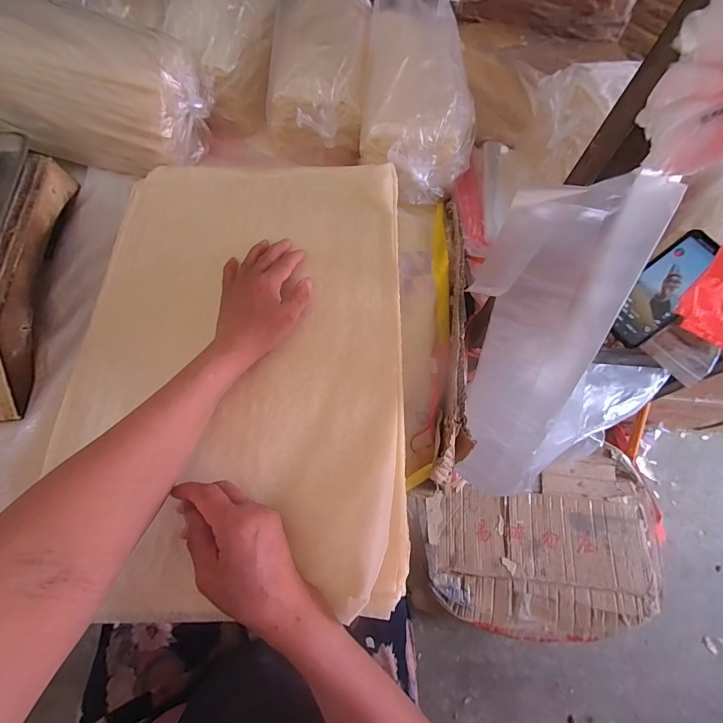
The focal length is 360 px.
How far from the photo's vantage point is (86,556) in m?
0.23

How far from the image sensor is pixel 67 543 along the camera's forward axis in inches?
8.88

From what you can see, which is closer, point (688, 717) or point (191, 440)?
point (191, 440)

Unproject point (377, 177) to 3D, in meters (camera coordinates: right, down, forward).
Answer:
(0.021, -0.235, 0.466)

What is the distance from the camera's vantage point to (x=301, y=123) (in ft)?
1.60

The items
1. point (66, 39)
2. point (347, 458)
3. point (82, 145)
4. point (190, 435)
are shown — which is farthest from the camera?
point (82, 145)

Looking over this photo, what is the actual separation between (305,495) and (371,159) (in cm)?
43.3

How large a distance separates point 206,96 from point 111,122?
129 mm

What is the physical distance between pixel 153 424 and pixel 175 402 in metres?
0.02

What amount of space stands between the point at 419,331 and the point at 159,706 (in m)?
0.50

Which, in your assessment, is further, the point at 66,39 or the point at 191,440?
the point at 66,39

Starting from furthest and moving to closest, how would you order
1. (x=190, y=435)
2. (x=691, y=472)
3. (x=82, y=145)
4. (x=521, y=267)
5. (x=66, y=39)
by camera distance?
(x=691, y=472) → (x=82, y=145) → (x=66, y=39) → (x=190, y=435) → (x=521, y=267)

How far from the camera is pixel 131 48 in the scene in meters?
0.42

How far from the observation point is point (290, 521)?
33.2cm

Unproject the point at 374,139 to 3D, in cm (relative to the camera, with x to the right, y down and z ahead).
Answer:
(1.7, -29.1, 47.5)

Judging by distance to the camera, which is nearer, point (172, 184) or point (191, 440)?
point (191, 440)

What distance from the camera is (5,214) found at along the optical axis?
395mm

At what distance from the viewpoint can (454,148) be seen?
475 millimetres

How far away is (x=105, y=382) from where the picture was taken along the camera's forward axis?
14.46 inches

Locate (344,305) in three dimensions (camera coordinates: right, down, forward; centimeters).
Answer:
(-1.9, -6.2, 40.4)

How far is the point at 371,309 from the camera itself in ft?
1.32

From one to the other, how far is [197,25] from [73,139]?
228mm

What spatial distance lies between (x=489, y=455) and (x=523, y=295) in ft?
0.70
